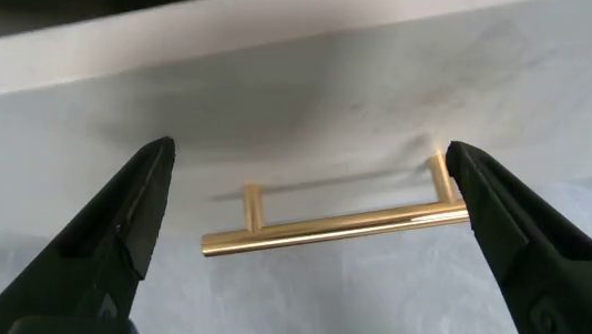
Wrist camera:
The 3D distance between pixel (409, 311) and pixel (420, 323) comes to 0.009 m.
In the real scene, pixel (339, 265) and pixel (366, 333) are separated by 0.043 m, point to point.
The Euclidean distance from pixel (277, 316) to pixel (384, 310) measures 0.067 m.
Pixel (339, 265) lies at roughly 0.240 m from the camera.
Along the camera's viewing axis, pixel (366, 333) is 0.226 m out.
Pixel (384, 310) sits 0.229 m from the camera.
